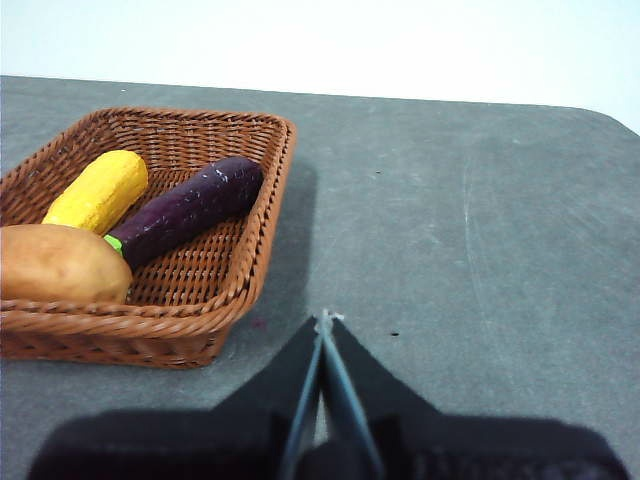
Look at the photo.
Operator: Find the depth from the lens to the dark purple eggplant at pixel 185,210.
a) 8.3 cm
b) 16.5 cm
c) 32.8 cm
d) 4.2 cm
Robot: c
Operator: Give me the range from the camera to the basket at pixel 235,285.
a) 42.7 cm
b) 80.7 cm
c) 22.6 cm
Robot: c
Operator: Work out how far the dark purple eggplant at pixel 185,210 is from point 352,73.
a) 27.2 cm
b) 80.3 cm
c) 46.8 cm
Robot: c
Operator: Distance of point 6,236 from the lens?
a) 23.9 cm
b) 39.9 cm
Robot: a
